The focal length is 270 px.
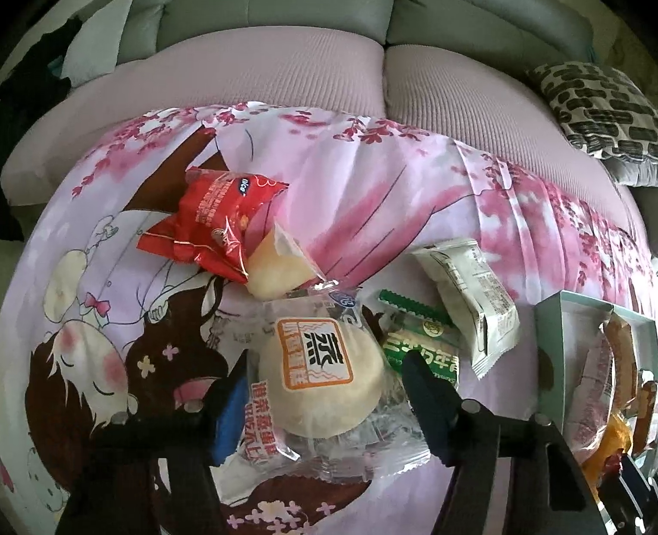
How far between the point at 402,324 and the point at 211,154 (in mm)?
205

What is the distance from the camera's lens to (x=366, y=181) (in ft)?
0.65

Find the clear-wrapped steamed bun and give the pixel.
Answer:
(319, 373)

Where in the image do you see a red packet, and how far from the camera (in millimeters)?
(213,222), 120 millimeters

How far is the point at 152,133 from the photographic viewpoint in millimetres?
224

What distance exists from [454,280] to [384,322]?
0.156 ft

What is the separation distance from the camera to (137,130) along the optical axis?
22.8 cm

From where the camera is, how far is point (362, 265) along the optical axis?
0.554ft

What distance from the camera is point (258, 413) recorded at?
0.268 ft

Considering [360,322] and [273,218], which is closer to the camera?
[360,322]

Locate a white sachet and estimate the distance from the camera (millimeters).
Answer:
(472, 300), 130 millimeters

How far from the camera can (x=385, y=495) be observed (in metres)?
0.10

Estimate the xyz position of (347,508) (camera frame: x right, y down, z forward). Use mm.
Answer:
(10, 132, 101)

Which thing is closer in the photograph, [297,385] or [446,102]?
[297,385]

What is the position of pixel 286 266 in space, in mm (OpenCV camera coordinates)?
(-22, 0, 134)

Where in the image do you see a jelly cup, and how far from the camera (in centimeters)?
(278, 265), 13.4 centimeters

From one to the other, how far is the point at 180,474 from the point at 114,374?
0.13 meters

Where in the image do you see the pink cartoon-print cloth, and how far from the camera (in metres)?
(373,196), 0.193 metres

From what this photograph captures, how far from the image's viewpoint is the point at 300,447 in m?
0.08

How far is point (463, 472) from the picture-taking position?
42 millimetres

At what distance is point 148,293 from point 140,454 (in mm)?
120

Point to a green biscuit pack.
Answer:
[421, 347]

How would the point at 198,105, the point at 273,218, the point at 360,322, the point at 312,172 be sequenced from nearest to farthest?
the point at 360,322
the point at 273,218
the point at 312,172
the point at 198,105
